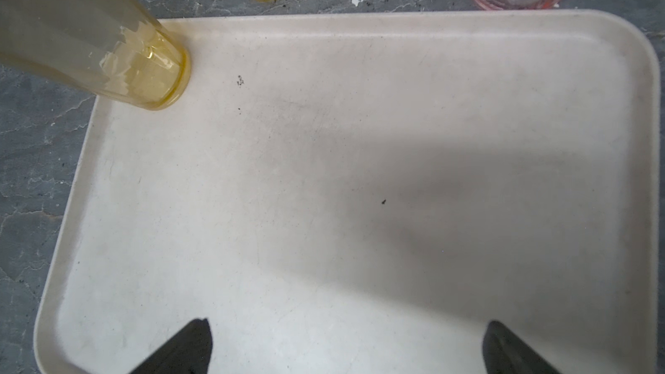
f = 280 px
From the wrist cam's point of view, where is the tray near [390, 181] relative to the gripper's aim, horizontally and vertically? 2.9 centimeters to the right; 0.3 centimeters up
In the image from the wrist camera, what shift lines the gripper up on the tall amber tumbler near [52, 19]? 15.3 centimeters to the left; 8.8 centimeters up
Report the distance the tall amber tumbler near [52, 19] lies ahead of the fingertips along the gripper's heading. Approximately 10.7 centimeters
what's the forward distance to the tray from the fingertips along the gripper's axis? Approximately 9.4 centimeters
